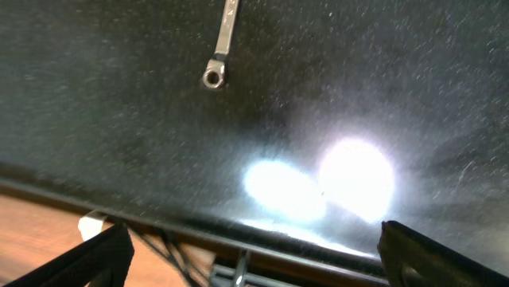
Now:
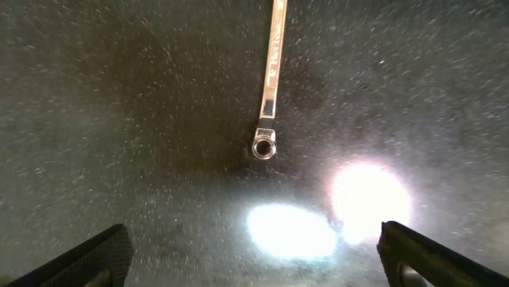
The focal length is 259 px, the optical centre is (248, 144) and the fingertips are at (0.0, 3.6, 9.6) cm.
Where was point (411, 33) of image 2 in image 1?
out of view
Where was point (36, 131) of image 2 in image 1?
[26, 42]
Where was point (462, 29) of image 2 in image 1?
out of view
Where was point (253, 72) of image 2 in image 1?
[215, 11]
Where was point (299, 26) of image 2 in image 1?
out of view
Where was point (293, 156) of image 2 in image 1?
[241, 91]
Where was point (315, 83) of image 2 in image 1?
[268, 27]
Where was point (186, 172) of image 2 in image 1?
[150, 93]
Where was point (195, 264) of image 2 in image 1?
[151, 171]
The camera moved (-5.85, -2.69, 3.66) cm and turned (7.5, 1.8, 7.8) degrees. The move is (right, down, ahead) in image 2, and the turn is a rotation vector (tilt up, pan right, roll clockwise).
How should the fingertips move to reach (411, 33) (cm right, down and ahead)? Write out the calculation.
In image 1: out of view, so can't triangulate
Estimated depth ≈ 21.3 cm
Right of the camera ≈ 13.6 cm
Down from the camera ≈ -9.2 cm
From the fingertips = (right, down, depth) - fingertips = (13.6, -9.2, 21.3) - (0.0, 3.6, 9.6) = (13.6, -12.8, 11.7) cm
Between the fingers? no
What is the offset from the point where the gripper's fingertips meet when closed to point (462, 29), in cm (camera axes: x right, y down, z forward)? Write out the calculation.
In image 1: out of view, so can't triangulate
Estimated depth ≈ 20.9 cm
Right of the camera ≈ 17.5 cm
Down from the camera ≈ -9.4 cm
From the fingertips = (right, down, depth) - fingertips = (17.5, -9.4, 20.9) - (0.0, 3.6, 9.6) = (17.5, -13.0, 11.3) cm
Between the fingers? no
